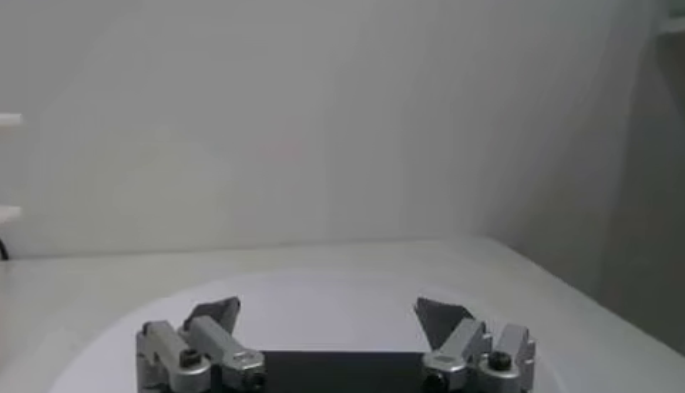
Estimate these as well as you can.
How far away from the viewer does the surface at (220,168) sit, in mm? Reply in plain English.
From the viewpoint of this photo, the surface at (220,168) is 593 millimeters away.
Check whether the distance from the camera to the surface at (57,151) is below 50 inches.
Yes
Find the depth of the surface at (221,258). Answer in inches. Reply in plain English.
The surface at (221,258) sits 23.0 inches from the camera.
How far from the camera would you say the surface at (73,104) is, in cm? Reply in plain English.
Looking through the camera, the surface at (73,104) is about 54.9 centimeters away.
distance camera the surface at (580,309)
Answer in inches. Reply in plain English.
In this image, the depth of the surface at (580,309) is roughly 17.9 inches.
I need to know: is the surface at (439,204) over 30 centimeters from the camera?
Yes
